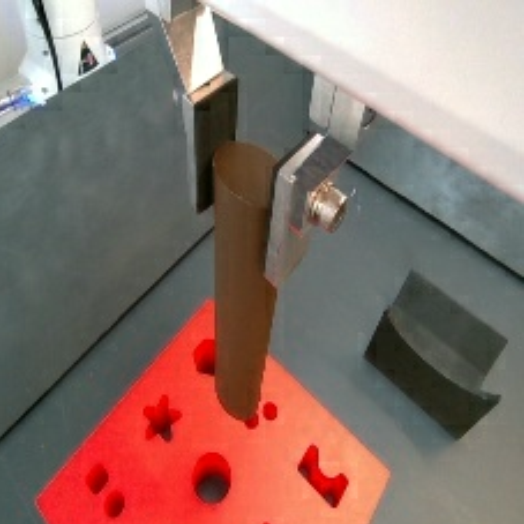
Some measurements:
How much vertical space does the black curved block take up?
0.062 m
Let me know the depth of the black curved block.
0.452 m
